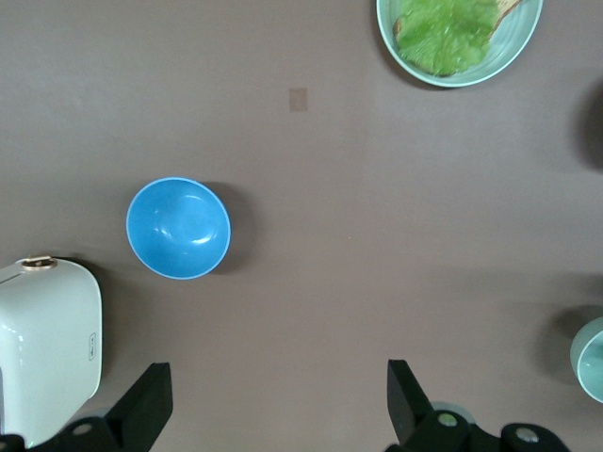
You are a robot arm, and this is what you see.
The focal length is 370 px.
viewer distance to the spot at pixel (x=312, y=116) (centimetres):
48.5
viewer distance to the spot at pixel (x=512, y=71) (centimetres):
46.9
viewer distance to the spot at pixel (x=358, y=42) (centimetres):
46.4
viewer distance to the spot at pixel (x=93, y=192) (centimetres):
51.2
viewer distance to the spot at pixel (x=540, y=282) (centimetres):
53.0
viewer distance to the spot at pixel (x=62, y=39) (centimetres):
46.8
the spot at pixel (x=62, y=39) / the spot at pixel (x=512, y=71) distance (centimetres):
58.3
